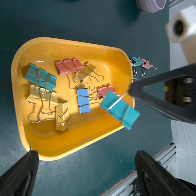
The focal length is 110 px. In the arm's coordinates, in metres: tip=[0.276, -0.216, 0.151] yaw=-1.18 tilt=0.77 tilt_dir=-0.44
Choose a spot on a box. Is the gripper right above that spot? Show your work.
Box: at (37, 135)
Spot straight below the gripper: (44, 125)
Offset right in the picture: about -0.014 m
Offset up in the picture: about -0.016 m
Picture right, in the arm's axes = (cos(yaw), sin(yaw)) = (cos(-1.18), sin(-1.18)) = (0.381, -0.925)
Picture up, in the arm's axes = (-sin(yaw), cos(yaw)) = (0.925, 0.381)
Move = offset right * picture right + offset up * picture up = -0.014 * (0.381, -0.925) + (-0.016) * (0.925, 0.381) = (-0.020, 0.007) m
Target = tip + move = (0.276, -0.216) + (-0.020, 0.007) = (0.256, -0.209) m
Length of the move = sqrt((-0.020)^2 + 0.007^2) = 0.021 m
Lined up (within 0.02 m)? 0.021 >= 0.02, so no
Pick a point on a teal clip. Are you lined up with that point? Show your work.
Teal clip: at (119, 108)
Spot straight below the gripper: (44, 125)
Offset right in the picture: about 0.057 m
Offset up in the picture: about 0.035 m
Picture right, in the arm's axes = (cos(yaw), sin(yaw)) = (cos(-1.18), sin(-1.18)) = (0.381, -0.925)
Picture up, in the arm's axes = (-sin(yaw), cos(yaw)) = (0.925, 0.381)
Move = offset right * picture right + offset up * picture up = 0.057 * (0.381, -0.925) + 0.035 * (0.925, 0.381) = (0.054, -0.039) m
Target = tip + move = (0.276, -0.216) + (0.054, -0.039) = (0.330, -0.255) m
Length of the move = sqrt(0.054^2 + (-0.039)^2) = 0.067 m
Lined up (within 0.02 m)? 0.067 >= 0.02, so no
